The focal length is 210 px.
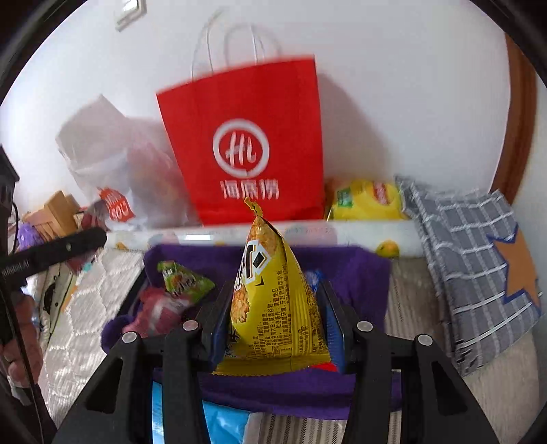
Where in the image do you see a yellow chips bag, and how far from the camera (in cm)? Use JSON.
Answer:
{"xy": [366, 202], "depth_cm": 32.7}

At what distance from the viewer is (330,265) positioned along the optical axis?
273 mm

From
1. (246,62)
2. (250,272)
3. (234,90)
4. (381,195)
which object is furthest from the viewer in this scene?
(381,195)

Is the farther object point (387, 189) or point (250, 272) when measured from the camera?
point (387, 189)

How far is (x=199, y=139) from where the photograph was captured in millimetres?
266

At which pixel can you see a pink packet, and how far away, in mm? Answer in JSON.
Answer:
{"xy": [157, 311], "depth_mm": 199}

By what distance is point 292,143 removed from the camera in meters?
0.250

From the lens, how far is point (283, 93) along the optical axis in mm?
205

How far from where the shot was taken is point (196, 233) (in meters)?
0.320

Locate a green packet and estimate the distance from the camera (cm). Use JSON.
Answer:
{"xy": [184, 282], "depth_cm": 25.8}

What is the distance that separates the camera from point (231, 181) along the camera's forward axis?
1.014 feet

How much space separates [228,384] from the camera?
0.177 meters

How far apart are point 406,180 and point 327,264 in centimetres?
23.8

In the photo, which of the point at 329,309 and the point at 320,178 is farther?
the point at 320,178

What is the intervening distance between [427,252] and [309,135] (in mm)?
228

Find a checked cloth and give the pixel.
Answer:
(479, 273)

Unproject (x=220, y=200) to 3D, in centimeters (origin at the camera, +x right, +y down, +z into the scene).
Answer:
(-9.6, -5.2, 33.8)

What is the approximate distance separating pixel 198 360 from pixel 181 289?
211 mm

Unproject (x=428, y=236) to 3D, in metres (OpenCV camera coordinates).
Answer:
(0.205, 0.005, 0.233)

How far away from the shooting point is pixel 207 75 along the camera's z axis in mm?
201

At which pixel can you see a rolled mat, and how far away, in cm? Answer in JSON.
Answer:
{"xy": [342, 236], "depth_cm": 28.1}

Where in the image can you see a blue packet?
(222, 424)

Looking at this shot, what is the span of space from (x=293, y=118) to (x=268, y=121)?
1.26 inches
